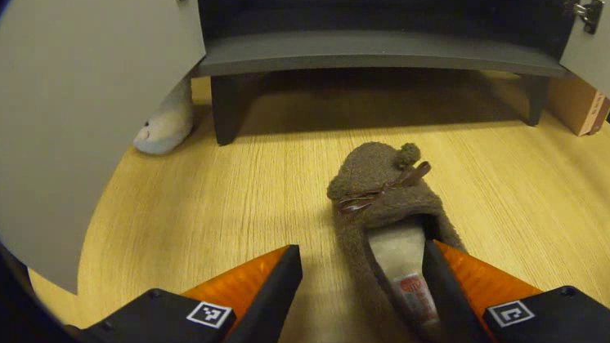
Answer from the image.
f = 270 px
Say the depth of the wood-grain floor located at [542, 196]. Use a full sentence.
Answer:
The wood-grain floor located at [542, 196] appears at a camera distance of 22.1 centimeters.
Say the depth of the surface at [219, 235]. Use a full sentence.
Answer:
The surface at [219, 235] appears at a camera distance of 25.1 centimeters.
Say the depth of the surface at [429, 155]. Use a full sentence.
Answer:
The surface at [429, 155] appears at a camera distance of 29.3 centimeters.
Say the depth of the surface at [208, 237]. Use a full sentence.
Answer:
The surface at [208, 237] appears at a camera distance of 25.1 centimeters.
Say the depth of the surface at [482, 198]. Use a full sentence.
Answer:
The surface at [482, 198] appears at a camera distance of 24.0 centimeters.
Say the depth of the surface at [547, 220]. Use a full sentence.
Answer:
The surface at [547, 220] appears at a camera distance of 20.0 centimeters.
